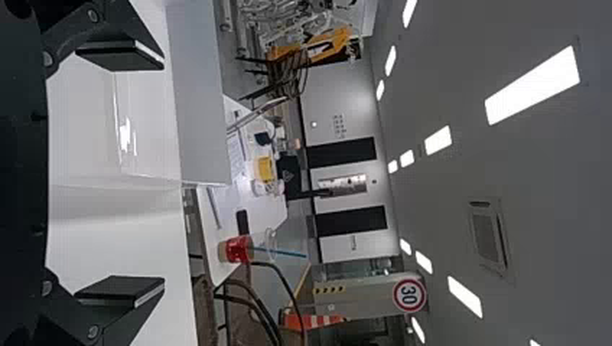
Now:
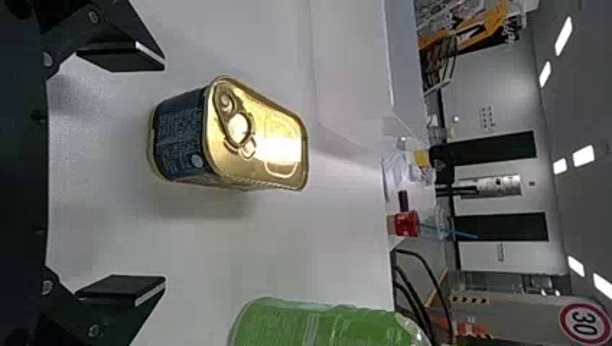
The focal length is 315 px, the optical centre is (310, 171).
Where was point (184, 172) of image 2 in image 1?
out of view
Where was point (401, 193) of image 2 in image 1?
[240, 214]
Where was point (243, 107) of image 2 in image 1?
out of view
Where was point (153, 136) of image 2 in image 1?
out of view
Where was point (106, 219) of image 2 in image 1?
out of view
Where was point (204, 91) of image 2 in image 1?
out of view
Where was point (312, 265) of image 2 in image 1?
out of view
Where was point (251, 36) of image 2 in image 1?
out of view
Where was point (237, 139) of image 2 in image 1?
out of view
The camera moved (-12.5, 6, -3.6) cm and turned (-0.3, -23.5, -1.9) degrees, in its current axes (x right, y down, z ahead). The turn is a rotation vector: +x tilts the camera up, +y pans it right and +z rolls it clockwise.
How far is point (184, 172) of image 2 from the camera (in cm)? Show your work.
Same point in image 1: out of view, so can't triangulate
Estimated depth ≈ 16.8 cm
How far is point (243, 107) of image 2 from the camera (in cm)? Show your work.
Same point in image 1: out of view, so can't triangulate
Estimated depth ≈ 17.8 cm
